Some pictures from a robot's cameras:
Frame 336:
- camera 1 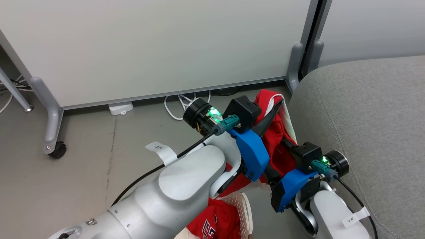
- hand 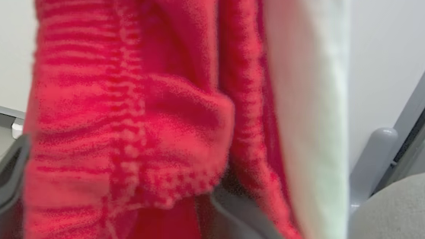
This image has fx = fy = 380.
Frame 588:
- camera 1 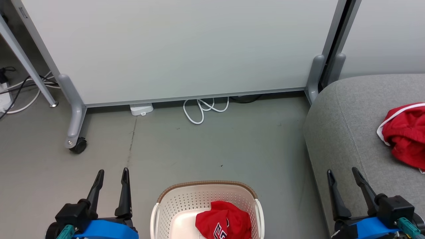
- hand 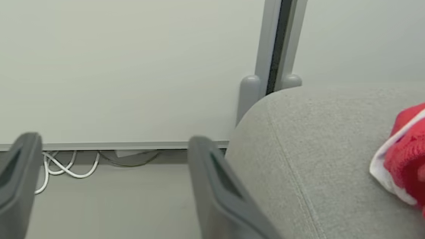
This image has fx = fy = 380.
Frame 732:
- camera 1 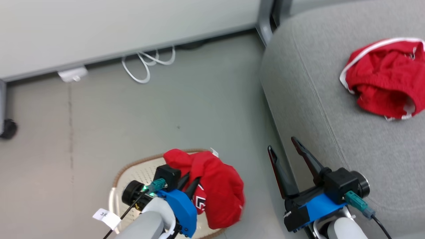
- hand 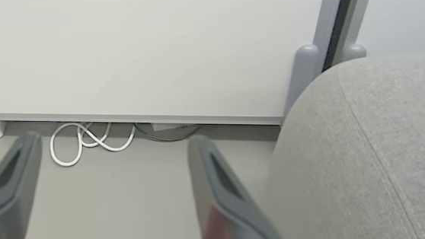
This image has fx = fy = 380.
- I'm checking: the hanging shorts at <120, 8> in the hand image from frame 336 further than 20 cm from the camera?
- No
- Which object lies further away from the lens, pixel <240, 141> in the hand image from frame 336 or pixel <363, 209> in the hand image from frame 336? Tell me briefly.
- Pixel <363, 209> in the hand image from frame 336 is further away.
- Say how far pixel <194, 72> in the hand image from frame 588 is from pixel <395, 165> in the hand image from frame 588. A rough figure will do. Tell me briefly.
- About 52 cm.
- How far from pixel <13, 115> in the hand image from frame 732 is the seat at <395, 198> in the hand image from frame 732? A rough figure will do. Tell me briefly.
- Around 76 cm, point to point.
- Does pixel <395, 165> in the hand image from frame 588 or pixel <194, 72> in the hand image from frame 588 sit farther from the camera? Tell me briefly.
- pixel <194, 72> in the hand image from frame 588
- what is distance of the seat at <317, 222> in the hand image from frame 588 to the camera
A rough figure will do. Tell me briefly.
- Maybe 33 cm.
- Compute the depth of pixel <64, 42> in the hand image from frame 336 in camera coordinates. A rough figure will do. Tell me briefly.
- Close to 8 cm.
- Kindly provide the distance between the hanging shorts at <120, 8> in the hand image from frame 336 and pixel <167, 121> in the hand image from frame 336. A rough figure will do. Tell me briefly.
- I'd say 3 cm.
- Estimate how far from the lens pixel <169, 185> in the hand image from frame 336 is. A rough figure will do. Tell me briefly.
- I'd estimate 8 cm.
